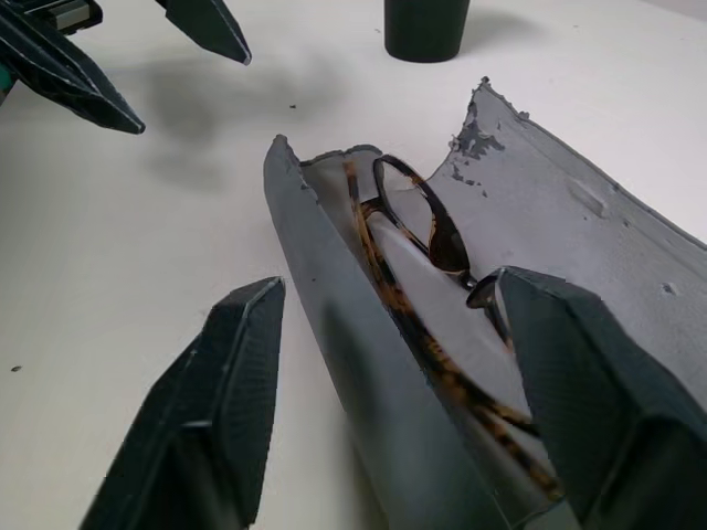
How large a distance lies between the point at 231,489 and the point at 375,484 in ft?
0.161

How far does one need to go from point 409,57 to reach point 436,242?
0.674 ft

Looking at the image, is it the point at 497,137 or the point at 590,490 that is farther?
the point at 497,137

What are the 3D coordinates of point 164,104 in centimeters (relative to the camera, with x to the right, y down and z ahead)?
(-11.7, -10.1, 27.2)

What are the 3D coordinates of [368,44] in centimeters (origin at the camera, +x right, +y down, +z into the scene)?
(1.5, -18.0, 35.3)

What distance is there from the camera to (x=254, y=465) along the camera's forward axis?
72 mm

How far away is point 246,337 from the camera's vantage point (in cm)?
7.2

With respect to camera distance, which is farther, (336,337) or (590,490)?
(336,337)

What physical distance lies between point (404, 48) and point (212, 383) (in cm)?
32.5

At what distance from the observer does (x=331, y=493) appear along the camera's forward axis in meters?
0.116

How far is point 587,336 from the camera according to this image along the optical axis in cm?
6.8

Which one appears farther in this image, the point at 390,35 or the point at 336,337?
the point at 390,35

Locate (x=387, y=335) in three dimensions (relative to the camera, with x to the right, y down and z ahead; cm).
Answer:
(0.9, 1.7, 10.3)

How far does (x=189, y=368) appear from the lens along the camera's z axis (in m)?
0.065

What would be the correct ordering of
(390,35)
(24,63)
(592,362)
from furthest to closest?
1. (390,35)
2. (24,63)
3. (592,362)

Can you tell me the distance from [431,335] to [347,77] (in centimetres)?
21.7

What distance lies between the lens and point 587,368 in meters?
0.067

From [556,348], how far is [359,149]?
162 millimetres

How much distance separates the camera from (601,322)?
70 millimetres

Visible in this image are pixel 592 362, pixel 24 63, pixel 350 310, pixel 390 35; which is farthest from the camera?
pixel 390 35

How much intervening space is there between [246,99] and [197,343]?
0.244m

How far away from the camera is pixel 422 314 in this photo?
0.162 meters

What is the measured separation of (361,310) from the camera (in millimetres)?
112
